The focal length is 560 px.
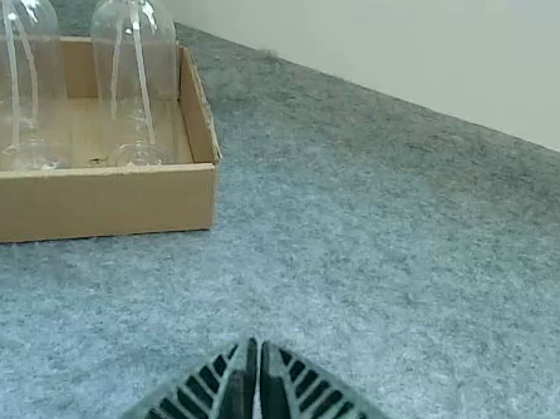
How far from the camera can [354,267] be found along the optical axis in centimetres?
29.3

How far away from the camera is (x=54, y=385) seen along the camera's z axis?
22.0 cm

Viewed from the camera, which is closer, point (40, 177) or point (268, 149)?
point (40, 177)

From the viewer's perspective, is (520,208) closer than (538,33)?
Yes

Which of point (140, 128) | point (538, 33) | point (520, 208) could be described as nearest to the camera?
point (140, 128)

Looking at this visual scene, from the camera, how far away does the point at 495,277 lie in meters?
0.300

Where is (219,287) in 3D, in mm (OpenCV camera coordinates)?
(-29, 38, 271)

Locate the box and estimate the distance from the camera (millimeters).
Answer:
(48, 203), 267 millimeters

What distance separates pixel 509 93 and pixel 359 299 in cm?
22.5

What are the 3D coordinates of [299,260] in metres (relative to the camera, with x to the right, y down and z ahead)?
(0.010, 0.027, 0.293)

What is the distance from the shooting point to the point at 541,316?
0.280 metres

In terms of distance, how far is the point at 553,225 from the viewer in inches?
13.45

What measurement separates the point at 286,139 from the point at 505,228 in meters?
0.151

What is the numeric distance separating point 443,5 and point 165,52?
0.701 feet

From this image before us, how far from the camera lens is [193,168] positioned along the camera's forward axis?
27.6cm

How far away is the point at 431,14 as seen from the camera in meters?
0.412

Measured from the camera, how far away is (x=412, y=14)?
41.8 cm

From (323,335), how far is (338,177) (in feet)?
0.426
